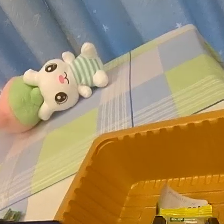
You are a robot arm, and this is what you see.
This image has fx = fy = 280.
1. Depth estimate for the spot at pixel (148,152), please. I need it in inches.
About 13 in.
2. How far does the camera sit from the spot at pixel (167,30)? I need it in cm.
About 77 cm.
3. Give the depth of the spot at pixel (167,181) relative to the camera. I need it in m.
About 0.32 m.
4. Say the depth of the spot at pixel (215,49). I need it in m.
About 0.86 m.
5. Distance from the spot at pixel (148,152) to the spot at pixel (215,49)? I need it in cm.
About 66 cm.
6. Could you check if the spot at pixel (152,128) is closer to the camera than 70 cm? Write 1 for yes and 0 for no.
1
